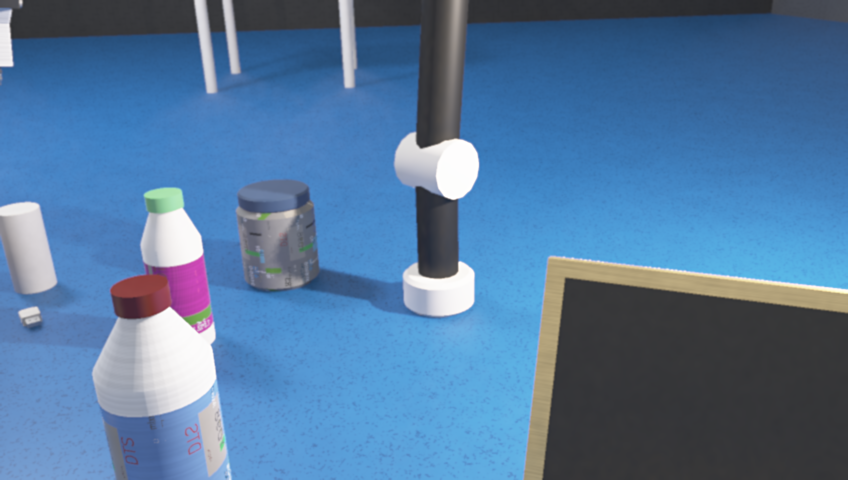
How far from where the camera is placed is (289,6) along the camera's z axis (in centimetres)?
383.3

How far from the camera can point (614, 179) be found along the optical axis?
108.9 centimetres

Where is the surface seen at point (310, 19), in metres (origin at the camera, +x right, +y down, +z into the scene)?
(-0.617, -1.198, 3.865)

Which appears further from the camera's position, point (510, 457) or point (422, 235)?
point (422, 235)

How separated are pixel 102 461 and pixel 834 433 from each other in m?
0.45

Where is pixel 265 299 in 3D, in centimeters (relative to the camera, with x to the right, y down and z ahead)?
(-16.2, 6.1, 72.7)

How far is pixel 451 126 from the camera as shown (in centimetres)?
63.0

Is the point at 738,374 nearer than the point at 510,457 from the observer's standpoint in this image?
Yes

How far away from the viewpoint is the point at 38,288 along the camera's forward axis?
756 millimetres

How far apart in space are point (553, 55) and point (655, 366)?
234.5 cm

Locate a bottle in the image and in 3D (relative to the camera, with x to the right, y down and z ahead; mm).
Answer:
(178, 258), at (-207, 16, 599)

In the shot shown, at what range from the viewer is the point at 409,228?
0.91m

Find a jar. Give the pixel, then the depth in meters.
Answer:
(277, 234), 0.715 meters

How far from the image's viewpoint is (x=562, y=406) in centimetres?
33.4

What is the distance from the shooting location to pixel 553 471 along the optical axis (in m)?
0.34

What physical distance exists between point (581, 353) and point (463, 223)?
0.60 metres

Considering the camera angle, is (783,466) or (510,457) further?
(510,457)

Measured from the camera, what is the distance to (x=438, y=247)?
0.67 meters

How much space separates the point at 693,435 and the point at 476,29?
3.47 metres
